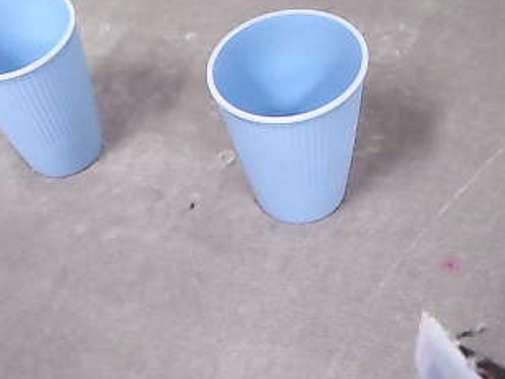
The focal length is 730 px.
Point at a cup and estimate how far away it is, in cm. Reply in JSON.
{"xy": [287, 70], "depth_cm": 42.0}
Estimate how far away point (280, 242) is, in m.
0.437
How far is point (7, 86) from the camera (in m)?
0.418
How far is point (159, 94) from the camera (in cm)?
53.2
